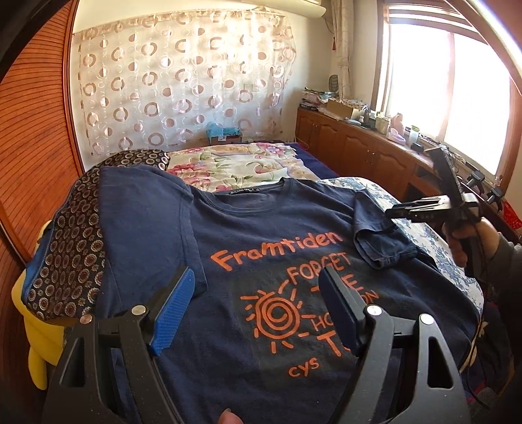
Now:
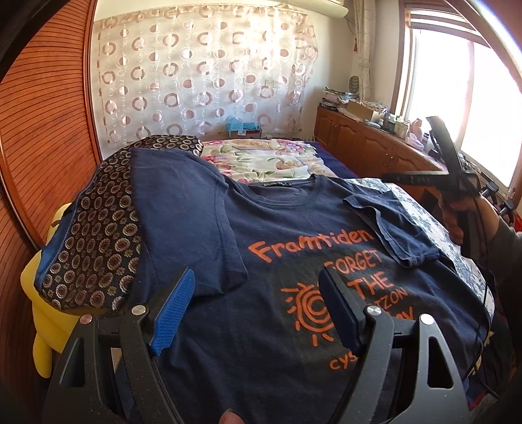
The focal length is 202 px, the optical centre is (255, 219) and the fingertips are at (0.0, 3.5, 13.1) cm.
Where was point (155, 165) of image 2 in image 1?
[120, 183]
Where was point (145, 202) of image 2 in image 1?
[109, 219]
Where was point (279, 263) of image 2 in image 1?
[240, 271]
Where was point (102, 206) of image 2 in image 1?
[75, 225]
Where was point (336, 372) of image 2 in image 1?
[295, 379]
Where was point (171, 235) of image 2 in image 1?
[133, 250]
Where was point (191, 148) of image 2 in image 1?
[157, 162]
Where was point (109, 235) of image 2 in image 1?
[80, 251]
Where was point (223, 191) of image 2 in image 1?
[189, 202]
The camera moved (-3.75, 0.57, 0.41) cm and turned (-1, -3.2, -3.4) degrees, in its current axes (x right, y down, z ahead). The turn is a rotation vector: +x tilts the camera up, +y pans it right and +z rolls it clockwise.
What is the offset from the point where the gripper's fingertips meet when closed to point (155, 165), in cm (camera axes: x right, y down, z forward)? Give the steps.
In image 1: (120, 183)
Lens distortion: too large to triangulate
Estimated depth ~ 23.0 cm
Right of the camera ~ -12.9 cm
Down from the camera ~ -6.9 cm
From the fingertips = (right, down, depth) - fingertips = (-12.9, -6.9, 23.0) - (0.0, 3.5, 13.1) = (-12.9, -10.4, 9.9) cm
Between the fingers? no
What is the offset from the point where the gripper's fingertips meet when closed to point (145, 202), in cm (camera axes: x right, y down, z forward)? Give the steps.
In image 1: (109, 219)
Lens distortion: too large to triangulate
Estimated depth ~ 19.2 cm
Right of the camera ~ -11.8 cm
Down from the camera ~ -1.9 cm
From the fingertips = (right, down, depth) - fingertips = (-11.8, -1.9, 19.2) - (0.0, 3.5, 13.1) = (-11.8, -5.4, 6.1) cm
Between the fingers? no
